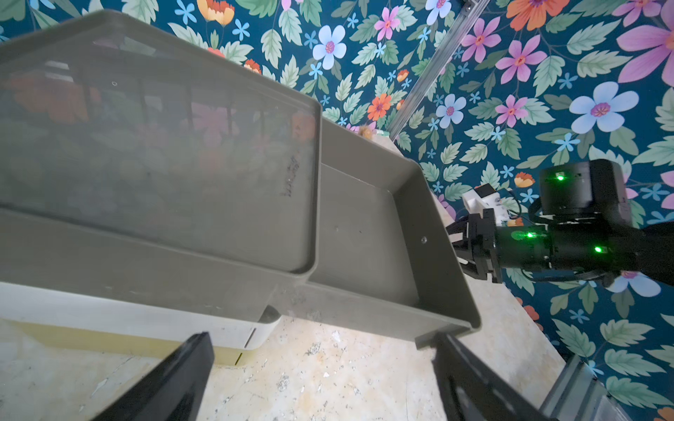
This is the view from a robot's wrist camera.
From the lens, point column 222, row 98 is about 19.6 cm away.
The extra depth of point column 226, row 329 over point column 51, row 118 is 5.0 cm.
Between point column 226, row 329 and point column 288, row 279, the distance is 9.1 cm.
Measured from the camera, point column 78, row 289 is 13.5 cm away.
Straight-line distance, point column 341, row 377 to point column 222, row 98: 32.9 cm.
The camera is separated from point column 524, row 156 by 57.4 cm.
Of point column 341, row 377 and point column 288, row 279, the lower depth value goes to point column 288, row 279.
